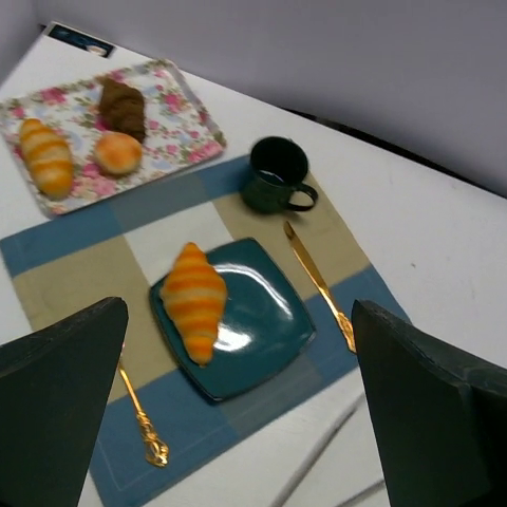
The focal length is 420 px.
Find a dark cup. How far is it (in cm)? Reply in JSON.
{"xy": [279, 164], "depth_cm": 62.7}
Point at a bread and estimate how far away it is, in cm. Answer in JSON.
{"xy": [47, 155], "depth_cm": 56.1}
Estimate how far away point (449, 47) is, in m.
0.588
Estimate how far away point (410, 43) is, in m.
0.601
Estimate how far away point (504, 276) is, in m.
0.708
